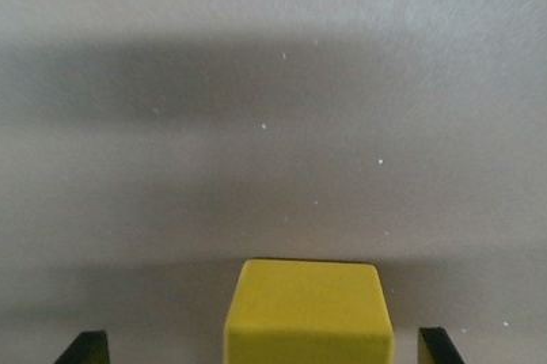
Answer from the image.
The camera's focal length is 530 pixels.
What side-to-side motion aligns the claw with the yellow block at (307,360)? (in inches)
0.5 in to the right
